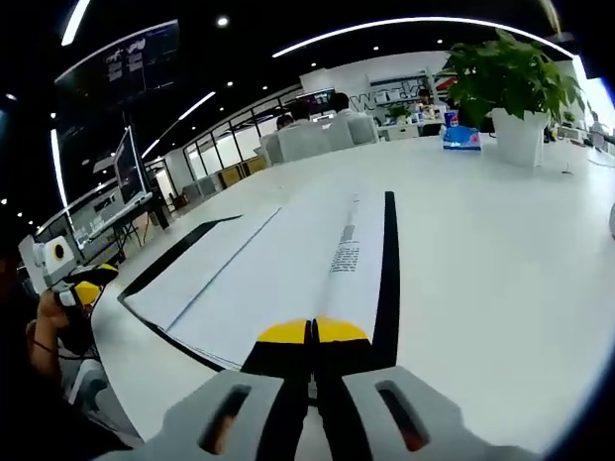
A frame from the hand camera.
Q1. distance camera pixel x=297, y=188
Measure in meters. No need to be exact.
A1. 0.53 meters

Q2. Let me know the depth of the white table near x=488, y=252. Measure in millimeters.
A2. 135 millimeters

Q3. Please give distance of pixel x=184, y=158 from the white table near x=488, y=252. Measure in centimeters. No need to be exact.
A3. 644 centimeters

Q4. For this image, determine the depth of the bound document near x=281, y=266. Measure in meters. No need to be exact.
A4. 0.22 meters

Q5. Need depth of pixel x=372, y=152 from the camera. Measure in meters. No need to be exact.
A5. 0.74 meters

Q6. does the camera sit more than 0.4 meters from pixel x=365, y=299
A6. no

